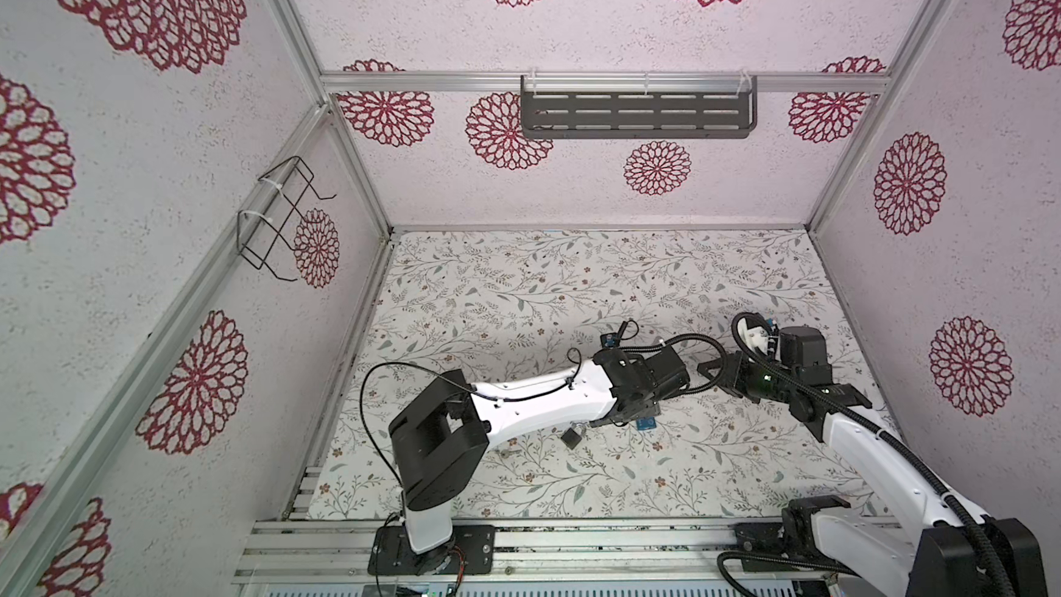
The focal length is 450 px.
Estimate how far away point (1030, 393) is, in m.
0.687
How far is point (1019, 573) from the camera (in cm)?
40.1
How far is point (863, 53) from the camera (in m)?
0.926
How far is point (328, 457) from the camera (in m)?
0.857
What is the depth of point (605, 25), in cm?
87.1
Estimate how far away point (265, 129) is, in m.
0.808
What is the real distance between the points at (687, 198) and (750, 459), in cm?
66.5
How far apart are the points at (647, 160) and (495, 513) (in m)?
0.839
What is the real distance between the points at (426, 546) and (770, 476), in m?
0.599
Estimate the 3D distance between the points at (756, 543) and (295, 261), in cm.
99.0
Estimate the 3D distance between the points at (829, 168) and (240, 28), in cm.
126.3
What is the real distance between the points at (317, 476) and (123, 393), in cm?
39.4
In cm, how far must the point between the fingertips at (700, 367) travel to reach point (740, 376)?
10.9
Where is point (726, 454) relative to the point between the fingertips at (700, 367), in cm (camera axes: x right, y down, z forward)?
5.5, 16.8, 1.7
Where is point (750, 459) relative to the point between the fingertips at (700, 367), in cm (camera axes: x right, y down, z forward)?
9.8, 17.6, 1.5
